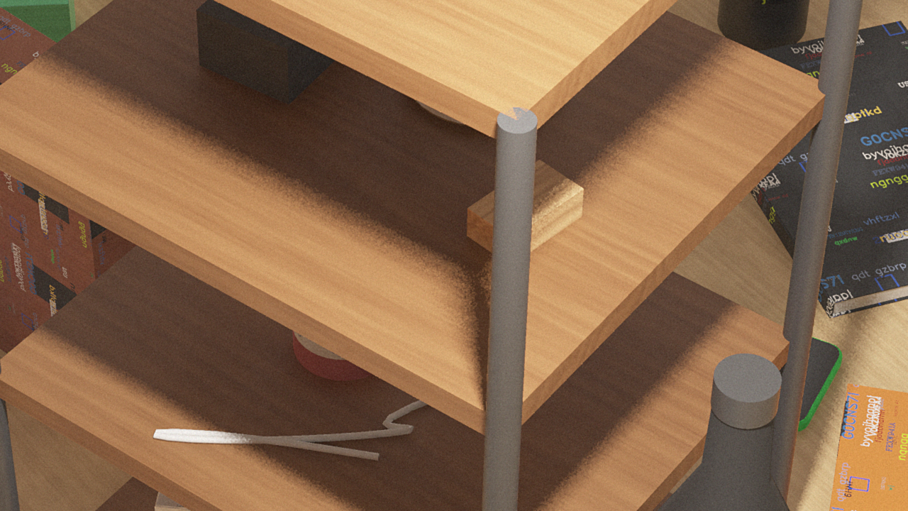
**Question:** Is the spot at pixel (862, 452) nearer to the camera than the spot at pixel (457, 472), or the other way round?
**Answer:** The spot at pixel (457, 472)

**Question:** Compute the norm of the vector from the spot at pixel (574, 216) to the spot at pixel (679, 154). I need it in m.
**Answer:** ~0.07 m

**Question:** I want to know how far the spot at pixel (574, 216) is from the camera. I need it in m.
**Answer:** ~1.25 m

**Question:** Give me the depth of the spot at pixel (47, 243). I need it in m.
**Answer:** ~1.56 m

